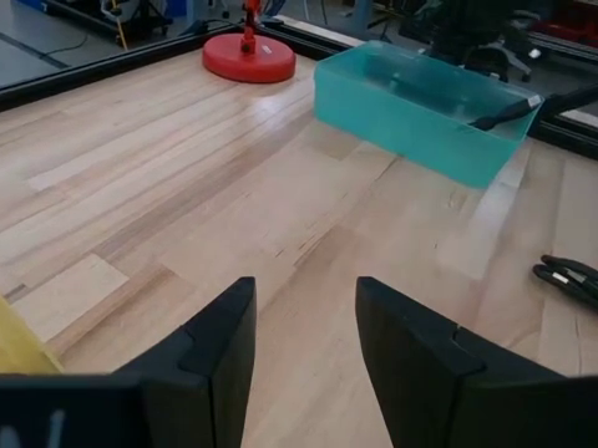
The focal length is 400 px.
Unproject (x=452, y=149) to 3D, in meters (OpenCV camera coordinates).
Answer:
(0.172, -0.083, 0.466)

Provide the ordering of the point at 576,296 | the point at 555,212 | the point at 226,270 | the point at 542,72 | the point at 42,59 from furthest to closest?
the point at 542,72 > the point at 42,59 > the point at 555,212 > the point at 576,296 > the point at 226,270

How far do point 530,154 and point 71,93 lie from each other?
608 mm

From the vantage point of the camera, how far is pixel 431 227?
40.8 centimetres

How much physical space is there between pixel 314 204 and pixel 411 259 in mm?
105

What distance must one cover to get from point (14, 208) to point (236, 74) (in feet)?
1.204

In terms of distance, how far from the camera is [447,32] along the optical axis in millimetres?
592

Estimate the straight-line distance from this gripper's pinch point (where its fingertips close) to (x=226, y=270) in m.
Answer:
0.219

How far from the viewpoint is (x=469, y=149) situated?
457 millimetres

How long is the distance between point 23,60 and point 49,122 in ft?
8.477

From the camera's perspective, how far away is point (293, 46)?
728 millimetres

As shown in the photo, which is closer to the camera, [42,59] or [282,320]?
[282,320]

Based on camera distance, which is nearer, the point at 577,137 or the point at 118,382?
the point at 118,382

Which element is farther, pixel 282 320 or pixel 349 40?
pixel 349 40

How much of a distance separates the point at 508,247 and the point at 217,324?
1.296 feet

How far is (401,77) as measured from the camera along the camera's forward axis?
0.639m

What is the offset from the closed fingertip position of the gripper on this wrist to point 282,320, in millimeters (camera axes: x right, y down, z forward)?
(-15, 50, 183)

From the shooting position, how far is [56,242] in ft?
1.014

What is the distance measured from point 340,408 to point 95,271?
0.662 ft

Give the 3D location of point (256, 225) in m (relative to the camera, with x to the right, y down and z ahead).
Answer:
(-0.040, 0.002, 0.365)

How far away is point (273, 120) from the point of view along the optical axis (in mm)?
522

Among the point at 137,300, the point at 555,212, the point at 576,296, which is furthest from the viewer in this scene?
the point at 555,212

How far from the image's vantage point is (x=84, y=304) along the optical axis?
273 millimetres

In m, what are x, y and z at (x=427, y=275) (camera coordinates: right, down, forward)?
(0.110, 0.045, 0.355)

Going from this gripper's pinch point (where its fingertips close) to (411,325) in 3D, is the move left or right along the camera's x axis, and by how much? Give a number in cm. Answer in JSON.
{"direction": "right", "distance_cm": 1.8}

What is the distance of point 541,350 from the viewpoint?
31.6 cm

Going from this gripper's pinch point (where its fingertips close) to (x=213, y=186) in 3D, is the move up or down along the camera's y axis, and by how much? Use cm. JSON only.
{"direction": "up", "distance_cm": 5.8}
